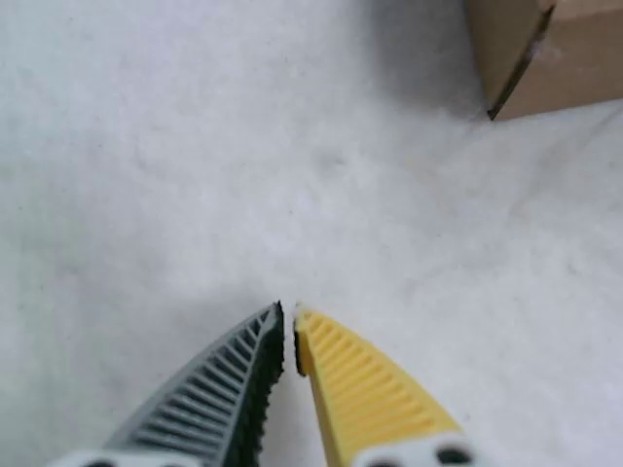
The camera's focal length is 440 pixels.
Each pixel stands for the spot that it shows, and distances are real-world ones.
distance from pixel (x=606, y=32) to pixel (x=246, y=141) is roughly 12.4 cm
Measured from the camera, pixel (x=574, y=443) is 14.5 cm away.
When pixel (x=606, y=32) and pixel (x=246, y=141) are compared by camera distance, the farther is pixel (x=246, y=141).
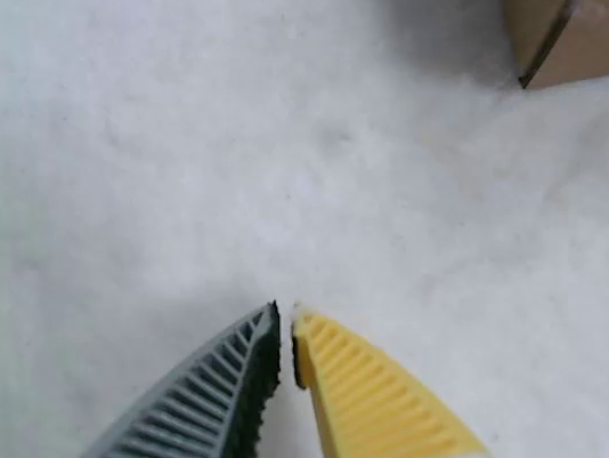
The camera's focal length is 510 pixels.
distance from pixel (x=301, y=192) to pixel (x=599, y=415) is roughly 11.1 cm
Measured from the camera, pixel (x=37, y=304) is 18.7 cm away.
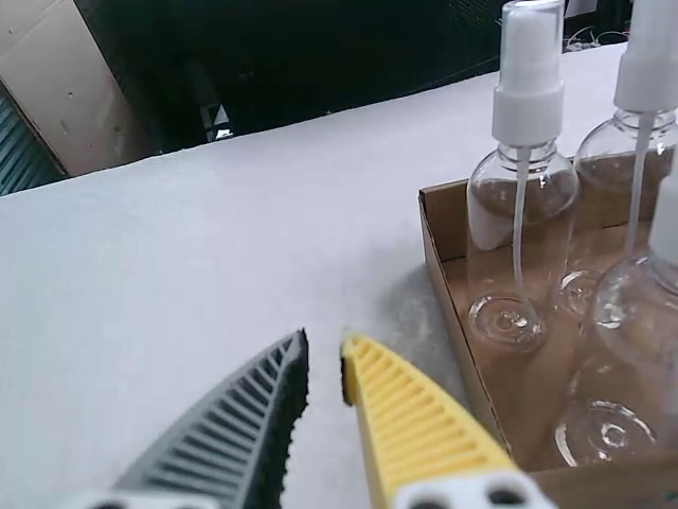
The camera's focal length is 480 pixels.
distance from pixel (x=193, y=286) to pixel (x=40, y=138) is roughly 162.3 cm
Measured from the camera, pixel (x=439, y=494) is 7.5 cm away.
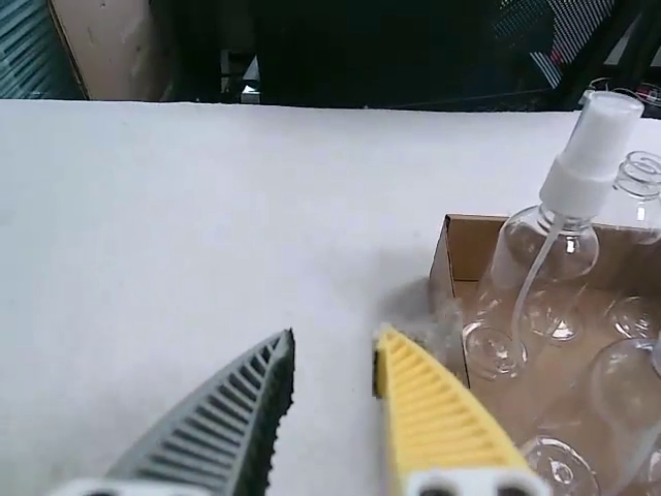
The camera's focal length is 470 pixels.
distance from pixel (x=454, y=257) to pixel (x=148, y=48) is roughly 197.3 cm
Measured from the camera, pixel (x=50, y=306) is 33.6 cm away.
